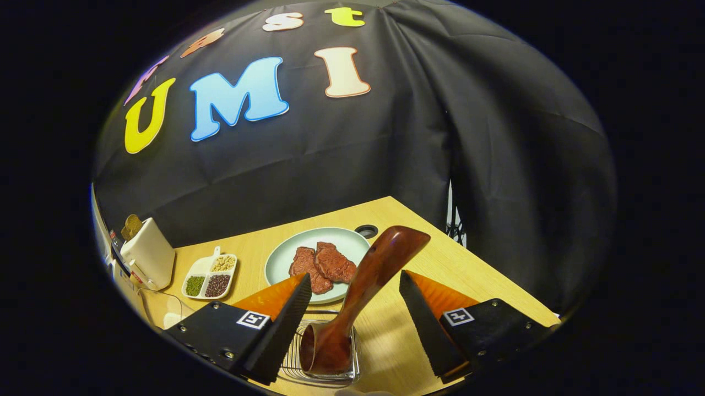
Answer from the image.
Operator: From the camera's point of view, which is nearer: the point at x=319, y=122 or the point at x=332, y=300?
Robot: the point at x=332, y=300
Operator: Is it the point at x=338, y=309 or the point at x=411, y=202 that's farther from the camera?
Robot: the point at x=411, y=202
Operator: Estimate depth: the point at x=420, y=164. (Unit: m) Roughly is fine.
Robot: roughly 0.60 m
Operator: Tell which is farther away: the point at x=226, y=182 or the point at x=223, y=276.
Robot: the point at x=226, y=182
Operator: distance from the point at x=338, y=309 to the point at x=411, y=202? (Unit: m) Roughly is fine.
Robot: roughly 0.53 m
